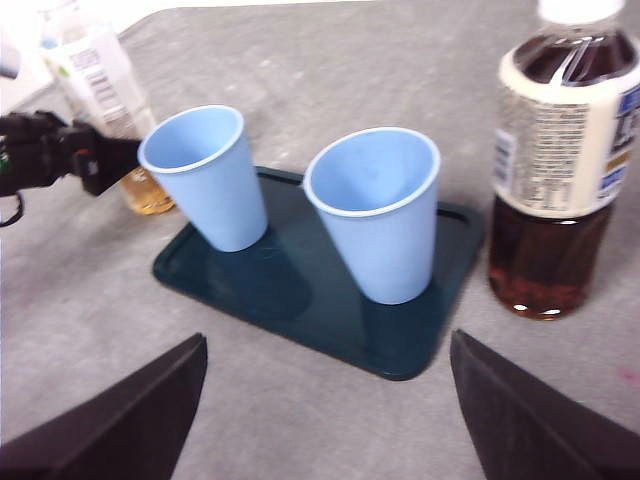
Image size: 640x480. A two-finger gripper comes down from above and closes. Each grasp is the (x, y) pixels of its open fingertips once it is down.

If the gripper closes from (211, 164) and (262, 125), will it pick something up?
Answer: Yes

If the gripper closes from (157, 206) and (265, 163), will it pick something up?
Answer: Yes

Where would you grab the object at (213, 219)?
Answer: [[151, 180], [248, 131]]

